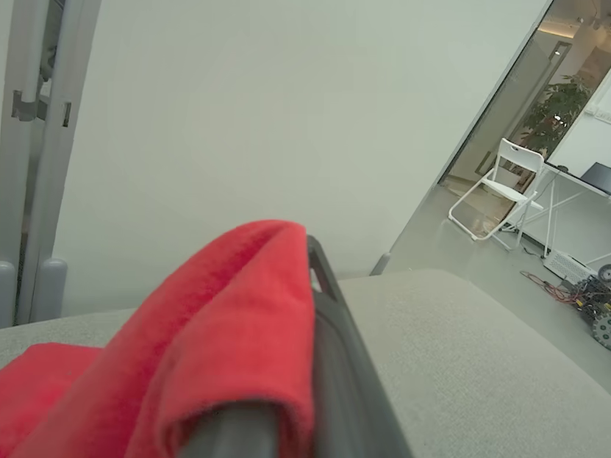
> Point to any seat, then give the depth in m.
(473, 362), 0.606 meters
